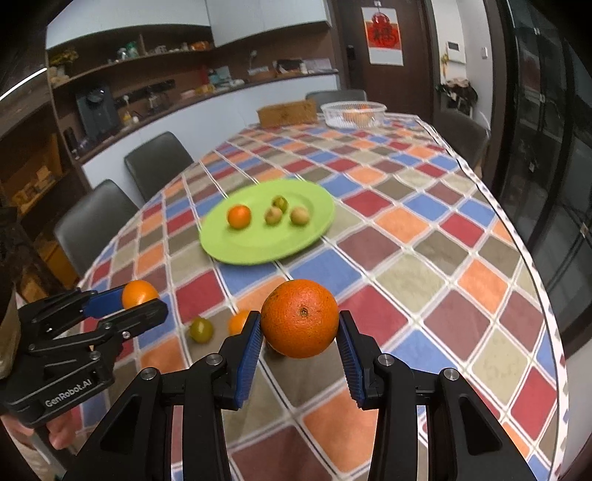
Question: If the round brown fruit at pixel [299, 216] were pushed toward the right edge of the photo, would it get horizontally farther from the green fruit at pixel [200, 329]? Format: JSON
Answer: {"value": "yes"}

Question: An arrow in the image starts at the round brown fruit at pixel [299, 216] and ends at the green fruit at pixel [200, 329]. Ignoring vertical movement, which way does it point, left or right? Format: JSON
Answer: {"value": "left"}

Question: If this scene were split into depth-ordered layers for compositing, would the layer for the green fruit at pixel [200, 329] sit above the layer for the larger orange fruit at pixel [300, 313]? Format: JSON
Answer: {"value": "no"}

Question: If depth is the z coordinate along the optical axis, pointing away from the lens, is the depth of the larger orange fruit at pixel [300, 313] lower than that of the round brown fruit at pixel [299, 216]? Format: JSON
Answer: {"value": "yes"}

